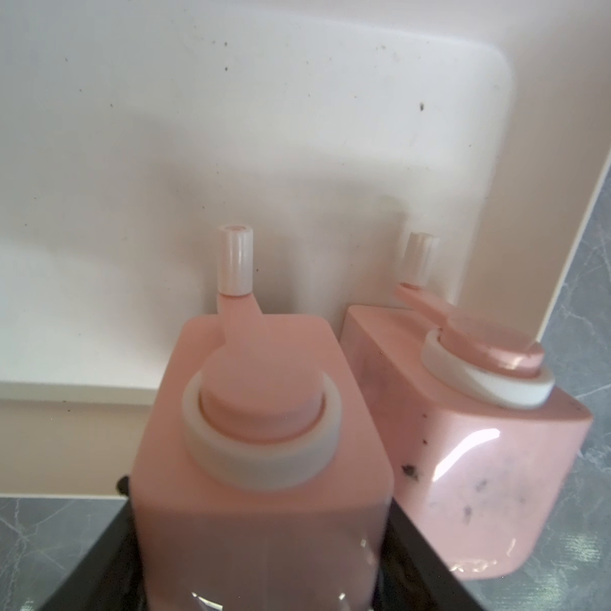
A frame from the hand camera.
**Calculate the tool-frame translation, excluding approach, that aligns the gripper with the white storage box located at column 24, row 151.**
9.3 centimetres to the left and 7.6 centimetres up

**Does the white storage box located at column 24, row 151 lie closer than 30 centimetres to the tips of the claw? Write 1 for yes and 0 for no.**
1

